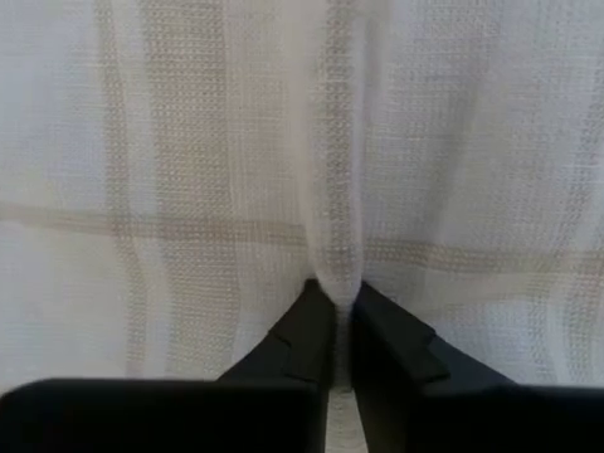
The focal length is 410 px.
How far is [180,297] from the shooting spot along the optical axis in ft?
0.35

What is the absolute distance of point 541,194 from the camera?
0.09 metres

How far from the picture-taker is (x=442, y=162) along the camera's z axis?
0.303ft

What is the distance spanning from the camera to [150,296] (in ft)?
0.35

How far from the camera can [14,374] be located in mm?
117

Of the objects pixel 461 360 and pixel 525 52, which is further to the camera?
pixel 525 52

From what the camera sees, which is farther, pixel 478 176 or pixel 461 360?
pixel 478 176

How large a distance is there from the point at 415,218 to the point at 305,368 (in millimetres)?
49

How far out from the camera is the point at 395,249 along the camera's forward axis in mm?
98

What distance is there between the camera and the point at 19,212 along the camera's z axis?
106mm

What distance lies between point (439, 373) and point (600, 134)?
0.07 meters

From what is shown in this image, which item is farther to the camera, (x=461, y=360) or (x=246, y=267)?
(x=246, y=267)

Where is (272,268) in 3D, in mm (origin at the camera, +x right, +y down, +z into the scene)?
(-7, 11, 101)

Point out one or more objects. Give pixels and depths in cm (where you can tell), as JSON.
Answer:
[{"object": "cloth", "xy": [341, 340]}, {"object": "towel", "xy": [337, 258], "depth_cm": 9.6}]

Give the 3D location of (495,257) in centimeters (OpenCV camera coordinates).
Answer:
(4.5, 0.7, 9.5)

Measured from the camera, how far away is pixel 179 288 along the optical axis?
106 millimetres

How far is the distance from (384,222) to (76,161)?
0.254ft
